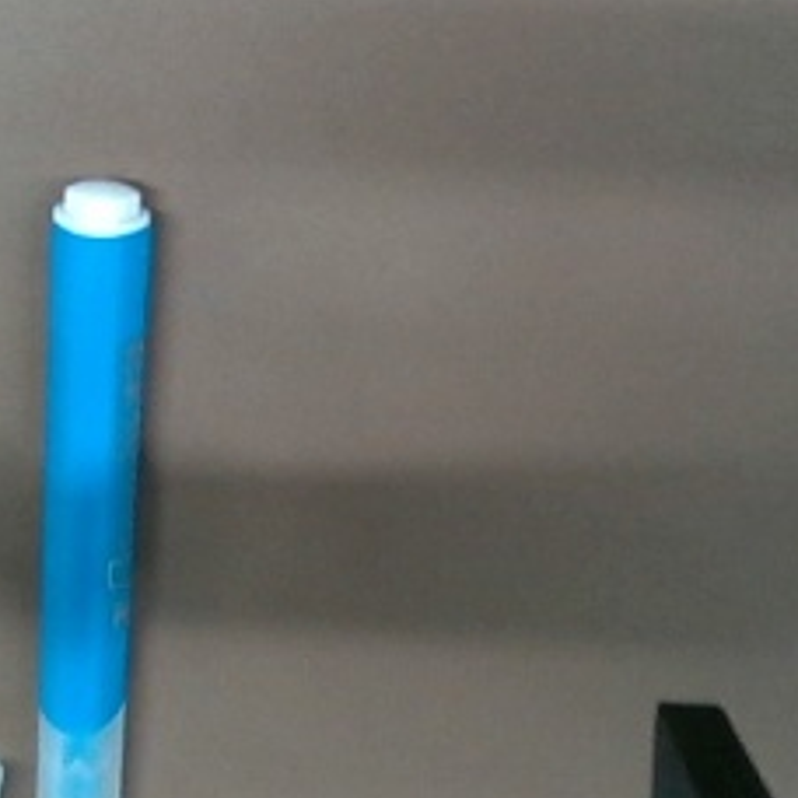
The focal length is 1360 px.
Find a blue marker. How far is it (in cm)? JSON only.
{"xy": [92, 519], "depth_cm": 22.5}
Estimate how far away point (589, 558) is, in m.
0.240
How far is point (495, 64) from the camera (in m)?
0.214
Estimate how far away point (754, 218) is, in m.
0.222
